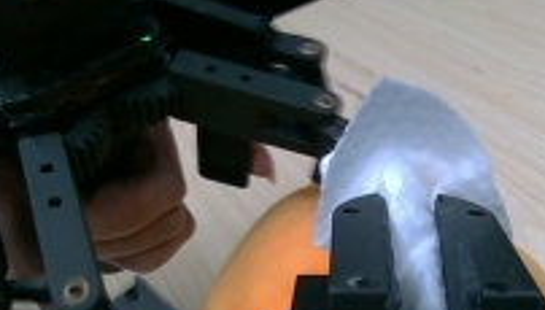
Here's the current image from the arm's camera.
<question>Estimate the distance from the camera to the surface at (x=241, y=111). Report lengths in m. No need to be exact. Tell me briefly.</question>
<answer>Depth: 0.17 m.</answer>
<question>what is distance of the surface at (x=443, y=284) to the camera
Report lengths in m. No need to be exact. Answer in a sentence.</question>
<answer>That's 0.09 m.</answer>
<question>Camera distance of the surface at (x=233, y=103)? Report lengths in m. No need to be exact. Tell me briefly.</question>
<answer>Estimated at 0.17 m.</answer>
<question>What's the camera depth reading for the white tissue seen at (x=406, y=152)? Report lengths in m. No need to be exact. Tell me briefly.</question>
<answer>0.13 m from the camera.</answer>
